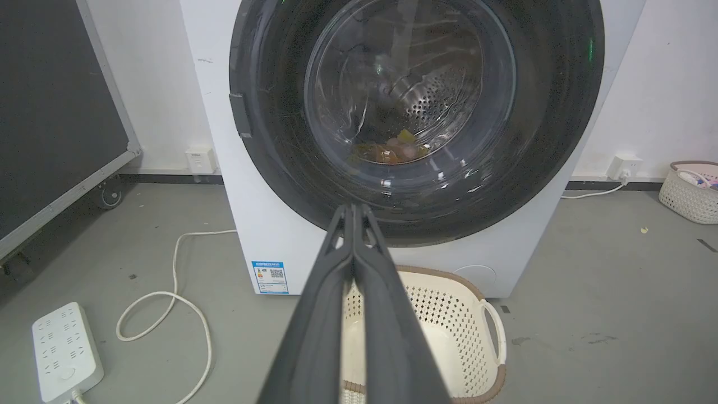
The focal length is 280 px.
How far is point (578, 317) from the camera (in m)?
0.65
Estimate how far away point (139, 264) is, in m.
0.78
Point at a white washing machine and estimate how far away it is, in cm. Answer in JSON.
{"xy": [410, 107], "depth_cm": 44.9}
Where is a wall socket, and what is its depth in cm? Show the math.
Location: (626, 163)
Edges: (618, 180), (631, 154)
Size in pixels = √((631 - 618)² + (180 - 154)²) = 29 px
Real size ≈ 10.9 cm
Distance from the camera = focal length · real size / size in pixels = 280 · 10.9 / 29 = 105.2 cm
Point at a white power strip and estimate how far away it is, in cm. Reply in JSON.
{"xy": [70, 372], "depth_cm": 50.0}
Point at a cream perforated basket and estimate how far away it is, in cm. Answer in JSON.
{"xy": [450, 304], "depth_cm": 58.2}
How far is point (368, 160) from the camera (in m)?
0.50
